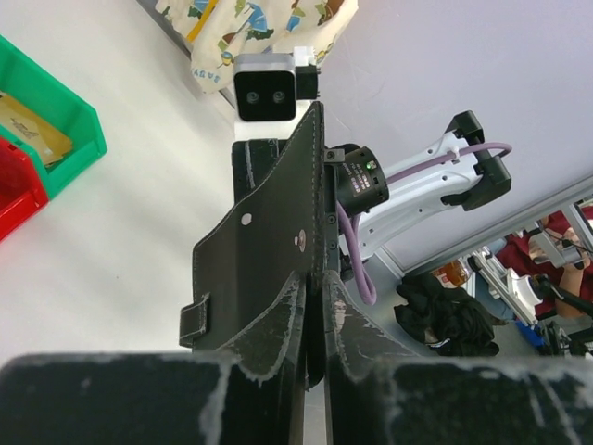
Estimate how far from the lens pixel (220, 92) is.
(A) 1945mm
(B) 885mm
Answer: B
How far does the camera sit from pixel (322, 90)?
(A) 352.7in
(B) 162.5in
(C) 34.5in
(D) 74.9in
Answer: C
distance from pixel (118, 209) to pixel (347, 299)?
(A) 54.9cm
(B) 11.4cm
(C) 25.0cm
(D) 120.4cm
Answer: A
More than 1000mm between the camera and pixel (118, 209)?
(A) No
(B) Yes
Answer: A
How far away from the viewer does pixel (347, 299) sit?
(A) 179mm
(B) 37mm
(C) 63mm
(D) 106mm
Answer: D
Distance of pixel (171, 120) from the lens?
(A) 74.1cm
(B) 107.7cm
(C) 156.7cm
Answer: A
